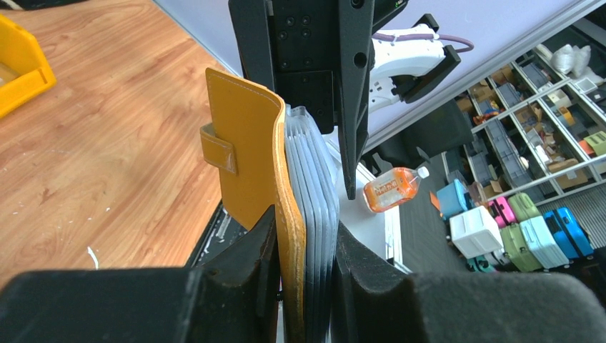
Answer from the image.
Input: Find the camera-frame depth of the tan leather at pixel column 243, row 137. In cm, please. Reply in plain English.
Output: The estimated depth of the tan leather at pixel column 243, row 137 from the camera is 16.4 centimetres.
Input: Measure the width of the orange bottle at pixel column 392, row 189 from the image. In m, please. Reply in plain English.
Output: The orange bottle at pixel column 392, row 189 is roughly 0.101 metres across.
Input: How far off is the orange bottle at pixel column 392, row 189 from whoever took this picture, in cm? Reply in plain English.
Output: The distance from the camera to the orange bottle at pixel column 392, row 189 is 90.9 centimetres.
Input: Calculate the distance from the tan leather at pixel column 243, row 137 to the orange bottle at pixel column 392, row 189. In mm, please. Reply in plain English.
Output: The real-world distance between the tan leather at pixel column 243, row 137 and the orange bottle at pixel column 392, row 189 is approximately 800 millimetres.
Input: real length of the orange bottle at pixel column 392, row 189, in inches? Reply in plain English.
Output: The longest side of the orange bottle at pixel column 392, row 189 is approximately 8.1 inches.
